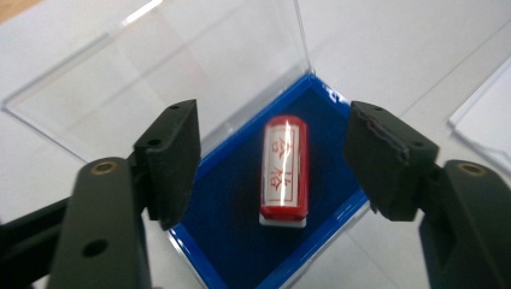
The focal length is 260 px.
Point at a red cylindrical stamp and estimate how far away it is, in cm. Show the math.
Position in the image: (285, 180)
Opposite edges: (283, 116), (283, 225)
Span in pixels = 225 − 116 = 109 px
True span ≈ 5.8 cm
Depth = focal length × true span ÷ span in pixels = 260 × 5.8 ÷ 109 = 13.8 cm
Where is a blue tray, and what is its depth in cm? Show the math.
Position in the image: (244, 255)
Opposite edges: (225, 140), (325, 244)
Span in pixels = √((325 − 225)² + (244 − 140)²) = 144 px
True span ≈ 8.1 cm
Depth = focal length × true span ÷ span in pixels = 260 × 8.1 ÷ 144 = 14.6 cm
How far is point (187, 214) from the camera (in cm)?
15.1
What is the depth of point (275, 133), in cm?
14.0
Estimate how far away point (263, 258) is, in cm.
13.9
